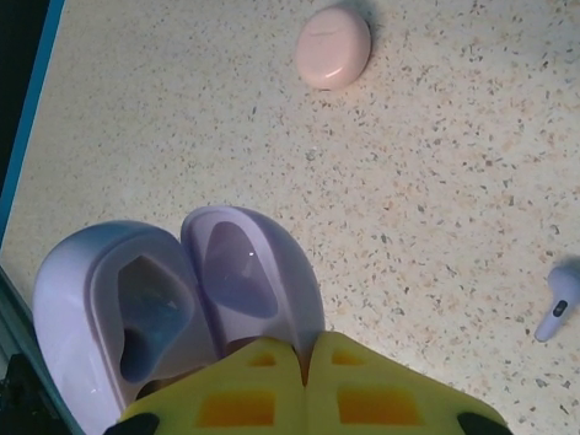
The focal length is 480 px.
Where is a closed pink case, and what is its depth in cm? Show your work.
Location: (334, 47)
Endpoints: (323, 89), (345, 8)
Size in the image = sqrt((345 - 323)**2 + (89 - 8)**2) = 84 px
Physical size ~ 4.7 cm
Distance from the camera = focal length * physical size / size in the image = 480 * 4.7 / 84 = 26.9 cm
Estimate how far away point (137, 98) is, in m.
0.44
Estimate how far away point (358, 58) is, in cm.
26.9
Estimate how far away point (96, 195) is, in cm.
47.3
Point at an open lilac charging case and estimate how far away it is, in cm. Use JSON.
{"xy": [168, 299], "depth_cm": 8.6}
